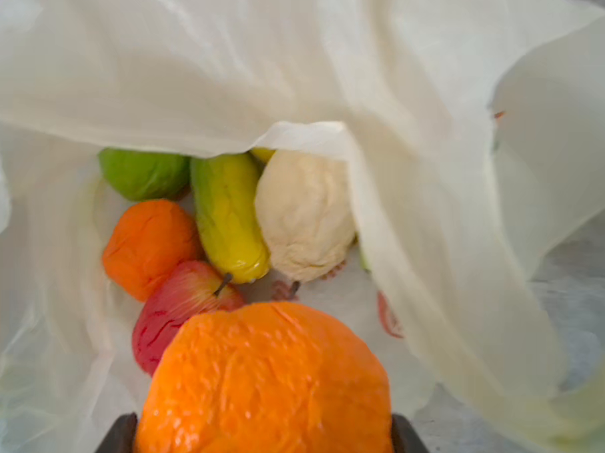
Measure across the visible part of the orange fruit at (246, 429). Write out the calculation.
Physical size ≈ 4.4 cm
Edges: (137, 429), (390, 429)
Apparent size = 390 - 137 = 253 px
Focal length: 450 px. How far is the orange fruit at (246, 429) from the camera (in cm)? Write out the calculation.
Depth = focal length * physical size / apparent size = 450 * 4.4 / 253 = 7.8 cm
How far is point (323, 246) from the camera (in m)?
0.261
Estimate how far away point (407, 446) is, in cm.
7.5
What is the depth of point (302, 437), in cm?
7.2
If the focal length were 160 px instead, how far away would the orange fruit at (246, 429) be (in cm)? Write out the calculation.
Depth = focal length * physical size / apparent size = 160 * 4.4 / 253 = 2.8 cm
